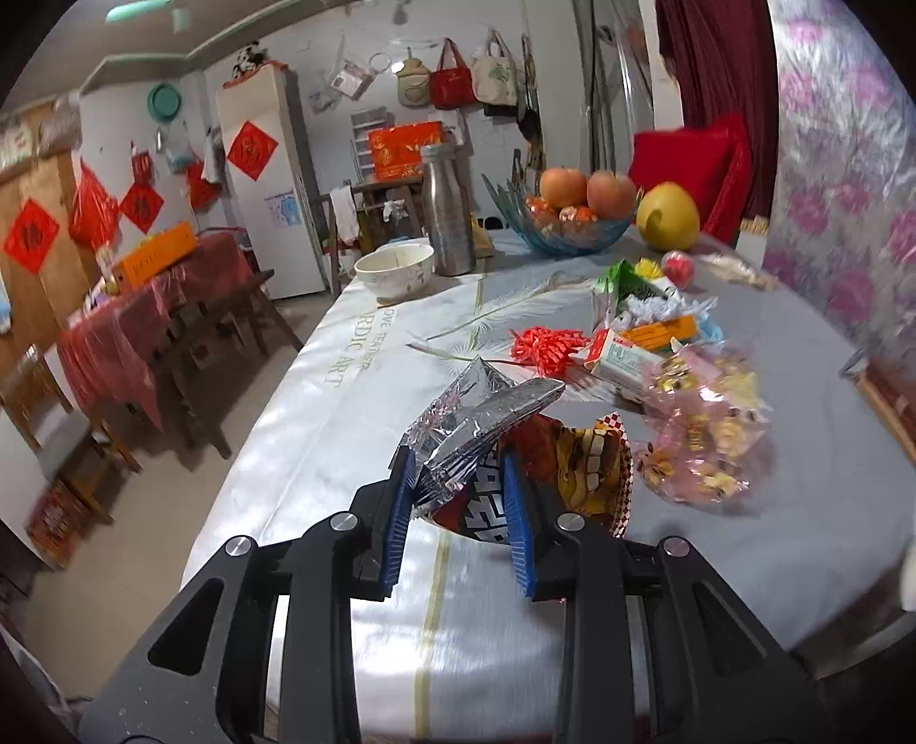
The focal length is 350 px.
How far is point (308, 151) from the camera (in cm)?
205.7
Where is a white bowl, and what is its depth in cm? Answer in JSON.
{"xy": [395, 269], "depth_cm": 44.1}
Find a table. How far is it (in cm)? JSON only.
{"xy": [355, 401], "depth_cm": 32.3}
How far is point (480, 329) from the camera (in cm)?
39.7
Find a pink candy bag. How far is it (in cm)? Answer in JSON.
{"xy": [705, 435], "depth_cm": 19.3}
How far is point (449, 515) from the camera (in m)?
0.113
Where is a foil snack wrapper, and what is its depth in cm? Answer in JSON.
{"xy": [487, 418], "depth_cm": 11.4}
